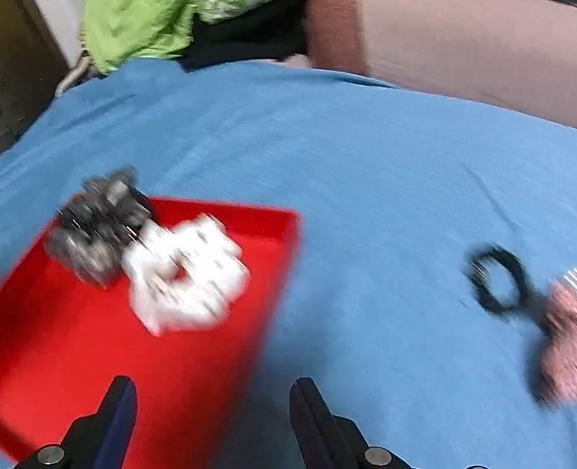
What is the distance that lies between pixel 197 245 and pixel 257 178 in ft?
0.413

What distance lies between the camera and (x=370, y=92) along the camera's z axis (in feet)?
1.557

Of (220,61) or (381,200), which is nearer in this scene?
(381,200)

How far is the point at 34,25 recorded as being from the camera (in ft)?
2.620

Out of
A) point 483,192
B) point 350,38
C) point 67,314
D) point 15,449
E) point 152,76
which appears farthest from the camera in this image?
point 152,76

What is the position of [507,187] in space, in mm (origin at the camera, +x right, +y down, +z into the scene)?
(214, -52, 306)

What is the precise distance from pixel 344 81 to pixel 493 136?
233mm

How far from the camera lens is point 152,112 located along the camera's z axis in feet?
1.627

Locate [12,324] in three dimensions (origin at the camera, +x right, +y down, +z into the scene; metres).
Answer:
(-0.240, 0.073, 0.245)

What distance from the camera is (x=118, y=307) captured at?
0.818 ft

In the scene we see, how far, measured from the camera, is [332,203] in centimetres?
31.3

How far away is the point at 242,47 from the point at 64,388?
594 mm

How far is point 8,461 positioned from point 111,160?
36.9 centimetres

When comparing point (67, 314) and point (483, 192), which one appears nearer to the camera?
point (67, 314)

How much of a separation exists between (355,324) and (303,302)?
0.039 m

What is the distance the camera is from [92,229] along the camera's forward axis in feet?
0.880

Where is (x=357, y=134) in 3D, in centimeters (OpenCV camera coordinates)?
(7.9, -11.1, 39.1)

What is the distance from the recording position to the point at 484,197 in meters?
0.299

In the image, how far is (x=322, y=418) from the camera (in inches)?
3.29

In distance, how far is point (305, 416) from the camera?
8.7 cm

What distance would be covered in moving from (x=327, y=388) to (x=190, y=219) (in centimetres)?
17.4

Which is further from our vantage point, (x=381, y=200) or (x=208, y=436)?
(x=381, y=200)

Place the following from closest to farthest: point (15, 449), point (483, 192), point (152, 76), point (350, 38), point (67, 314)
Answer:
point (15, 449) < point (67, 314) < point (483, 192) < point (350, 38) < point (152, 76)
